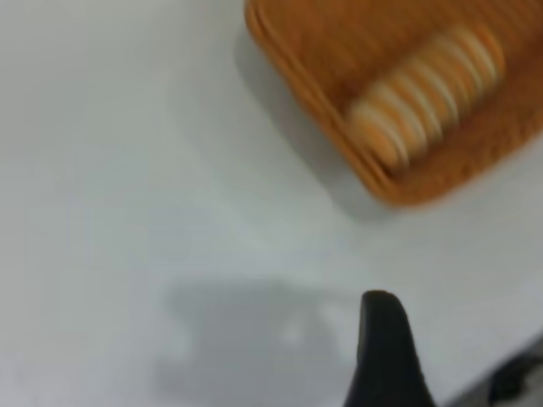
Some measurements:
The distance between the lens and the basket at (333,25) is 49 cm.
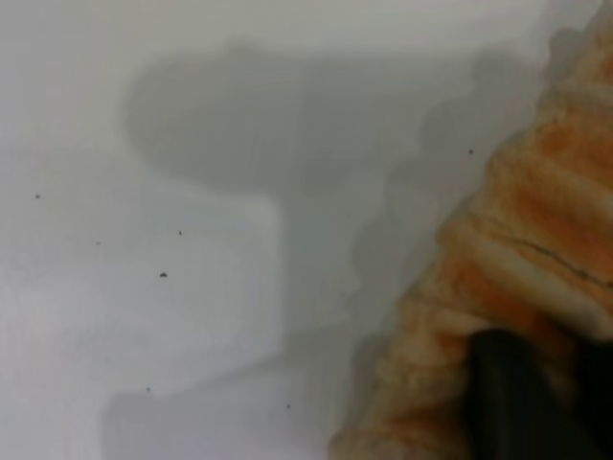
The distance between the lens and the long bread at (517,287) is 10 cm.
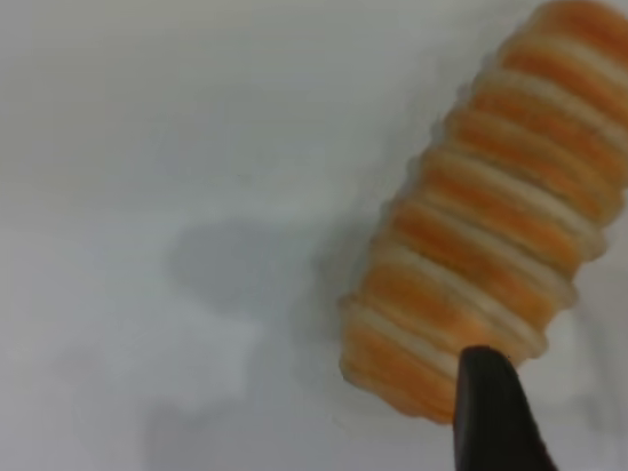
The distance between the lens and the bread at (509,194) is 21 cm.
